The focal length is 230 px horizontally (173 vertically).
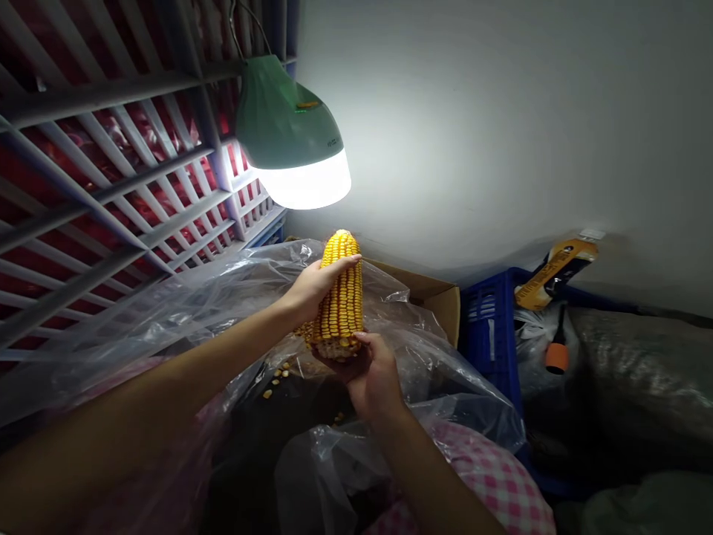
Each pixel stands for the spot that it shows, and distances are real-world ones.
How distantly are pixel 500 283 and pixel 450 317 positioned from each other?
0.155 m

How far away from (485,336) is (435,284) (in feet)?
0.622

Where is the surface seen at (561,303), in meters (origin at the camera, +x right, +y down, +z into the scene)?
(0.469, 0.109, 0.524)

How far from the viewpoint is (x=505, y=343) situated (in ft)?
1.364

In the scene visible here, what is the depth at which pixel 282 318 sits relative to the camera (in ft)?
0.757

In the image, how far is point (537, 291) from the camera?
0.451 meters

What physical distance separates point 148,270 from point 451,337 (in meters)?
0.539

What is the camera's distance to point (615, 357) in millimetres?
410

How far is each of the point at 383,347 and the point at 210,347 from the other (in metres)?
0.154

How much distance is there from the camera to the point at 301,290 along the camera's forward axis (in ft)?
0.810

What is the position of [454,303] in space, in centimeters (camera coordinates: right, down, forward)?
(23.7, 11.7, 56.4)

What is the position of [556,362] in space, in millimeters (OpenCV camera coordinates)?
(345, 217, 396)

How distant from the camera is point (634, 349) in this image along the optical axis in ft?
1.318

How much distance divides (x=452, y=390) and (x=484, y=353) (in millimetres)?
115

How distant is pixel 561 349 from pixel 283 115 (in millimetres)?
607

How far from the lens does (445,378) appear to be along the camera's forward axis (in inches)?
17.42

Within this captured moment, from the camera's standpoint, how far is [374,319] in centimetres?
54.1

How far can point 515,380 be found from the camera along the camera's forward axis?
36.4 cm
